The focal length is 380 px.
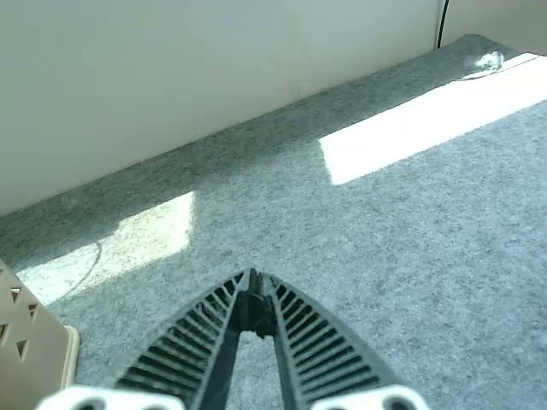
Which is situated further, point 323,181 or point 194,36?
point 194,36

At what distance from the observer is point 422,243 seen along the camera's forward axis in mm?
267

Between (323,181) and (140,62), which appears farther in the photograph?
(140,62)

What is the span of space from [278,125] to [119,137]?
179mm

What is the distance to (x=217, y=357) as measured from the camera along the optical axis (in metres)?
0.09

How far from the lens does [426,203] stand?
0.30 m

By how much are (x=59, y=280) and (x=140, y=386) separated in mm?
283

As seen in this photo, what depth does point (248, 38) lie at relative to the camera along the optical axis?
42.7cm

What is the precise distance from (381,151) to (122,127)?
0.28 meters

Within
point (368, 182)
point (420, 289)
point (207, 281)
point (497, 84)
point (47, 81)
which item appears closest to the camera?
point (420, 289)

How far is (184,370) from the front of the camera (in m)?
0.09

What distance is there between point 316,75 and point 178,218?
0.857 ft

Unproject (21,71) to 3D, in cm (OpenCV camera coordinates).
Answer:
(-24.6, -12.6, 36.1)

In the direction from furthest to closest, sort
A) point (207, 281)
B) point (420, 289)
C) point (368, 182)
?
point (368, 182)
point (207, 281)
point (420, 289)

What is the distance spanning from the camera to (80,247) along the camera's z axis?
348 mm

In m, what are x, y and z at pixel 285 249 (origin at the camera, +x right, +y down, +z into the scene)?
(0.001, 0.033, 0.290)

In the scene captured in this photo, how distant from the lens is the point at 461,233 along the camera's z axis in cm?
26.6

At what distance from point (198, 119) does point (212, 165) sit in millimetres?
76

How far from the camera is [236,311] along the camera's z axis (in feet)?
0.37

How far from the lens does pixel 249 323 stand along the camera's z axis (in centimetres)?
11.7

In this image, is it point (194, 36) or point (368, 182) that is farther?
point (194, 36)

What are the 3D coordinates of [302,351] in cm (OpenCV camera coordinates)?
(0.5, 3.5, 9.3)

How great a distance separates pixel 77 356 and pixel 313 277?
16.4cm
